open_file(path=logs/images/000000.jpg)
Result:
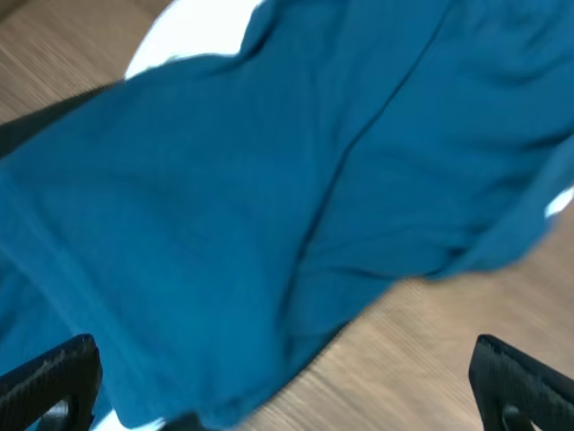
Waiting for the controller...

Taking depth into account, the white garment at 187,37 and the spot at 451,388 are 26.3 centimetres apart.
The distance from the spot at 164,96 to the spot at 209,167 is 5.6 centimetres.
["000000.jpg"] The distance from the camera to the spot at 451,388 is 22.7 centimetres.
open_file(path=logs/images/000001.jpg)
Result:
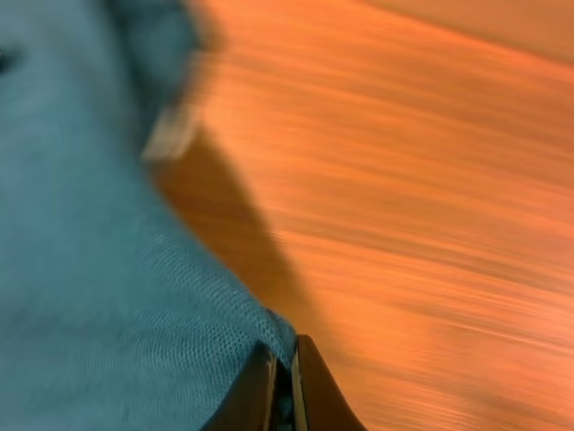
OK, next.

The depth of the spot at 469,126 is 35.2 centimetres.
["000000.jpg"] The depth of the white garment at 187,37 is 23.7 centimetres.
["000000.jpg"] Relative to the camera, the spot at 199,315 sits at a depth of 18.4 centimetres.
